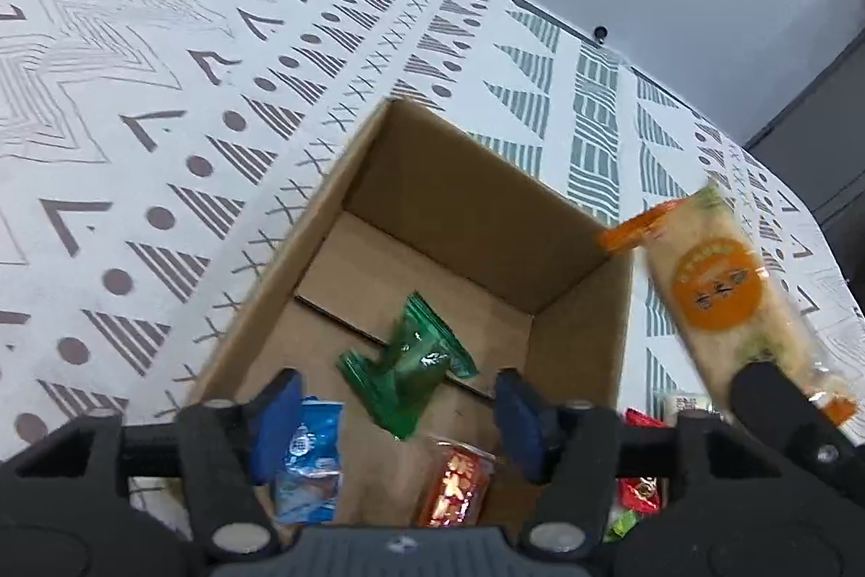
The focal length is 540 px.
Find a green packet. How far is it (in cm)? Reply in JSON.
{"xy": [407, 365], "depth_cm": 26.1}
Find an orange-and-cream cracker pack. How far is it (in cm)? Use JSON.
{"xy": [726, 289], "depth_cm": 14.3}
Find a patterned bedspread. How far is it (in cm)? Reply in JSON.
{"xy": [66, 145], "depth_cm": 28.1}
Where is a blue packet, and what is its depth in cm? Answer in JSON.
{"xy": [308, 462], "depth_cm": 20.9}
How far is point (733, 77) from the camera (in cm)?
136.3
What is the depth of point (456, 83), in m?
0.453
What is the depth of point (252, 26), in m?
0.404
